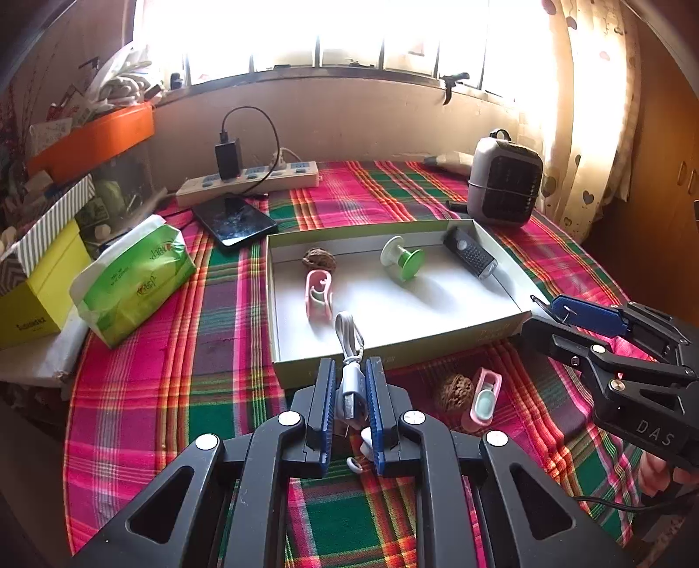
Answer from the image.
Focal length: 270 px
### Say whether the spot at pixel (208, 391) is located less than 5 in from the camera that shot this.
No.

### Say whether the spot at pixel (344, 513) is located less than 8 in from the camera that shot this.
Yes.

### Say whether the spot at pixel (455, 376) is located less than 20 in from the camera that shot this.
Yes.

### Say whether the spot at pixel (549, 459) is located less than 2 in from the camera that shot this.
No.

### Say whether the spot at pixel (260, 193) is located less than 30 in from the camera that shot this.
Yes.

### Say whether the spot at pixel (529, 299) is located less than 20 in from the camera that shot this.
Yes.

